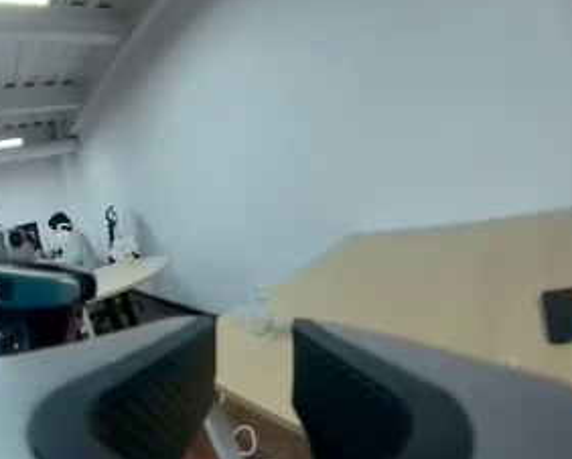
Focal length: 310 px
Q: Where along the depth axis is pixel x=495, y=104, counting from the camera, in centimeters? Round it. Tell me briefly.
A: The distance from the camera to pixel x=495, y=104 is 92 cm.
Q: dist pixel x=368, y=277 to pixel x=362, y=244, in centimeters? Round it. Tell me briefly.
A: The direct distance between pixel x=368, y=277 and pixel x=362, y=244 works out to 34 cm.
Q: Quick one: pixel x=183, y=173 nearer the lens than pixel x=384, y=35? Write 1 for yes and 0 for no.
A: 0
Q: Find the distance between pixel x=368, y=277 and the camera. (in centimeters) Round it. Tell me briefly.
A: Measured from the camera, pixel x=368, y=277 is 92 cm away.
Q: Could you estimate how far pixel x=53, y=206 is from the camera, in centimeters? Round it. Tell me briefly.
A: Pixel x=53, y=206 appears at a camera distance of 434 cm.
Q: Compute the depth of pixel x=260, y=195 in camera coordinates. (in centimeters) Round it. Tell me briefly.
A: Pixel x=260, y=195 has a depth from the camera of 180 cm.
